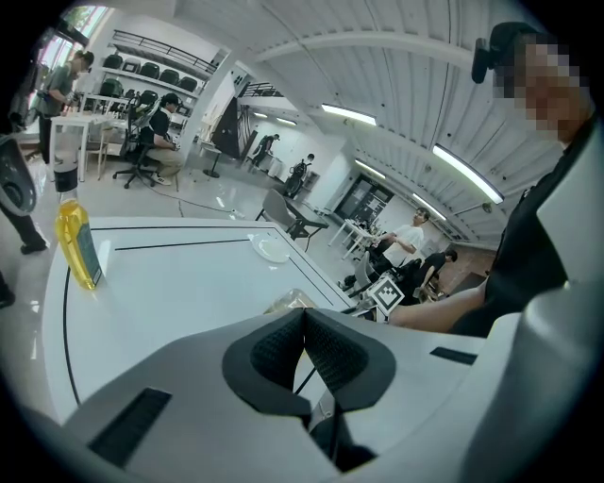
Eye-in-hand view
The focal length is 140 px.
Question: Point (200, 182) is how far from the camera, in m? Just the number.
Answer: 2.384

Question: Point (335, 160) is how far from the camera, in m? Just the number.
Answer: 4.315

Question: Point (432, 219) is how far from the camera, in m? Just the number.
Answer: 4.378

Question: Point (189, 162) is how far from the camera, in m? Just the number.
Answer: 2.689

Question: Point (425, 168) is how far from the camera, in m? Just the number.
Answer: 2.670

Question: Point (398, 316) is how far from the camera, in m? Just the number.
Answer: 0.265

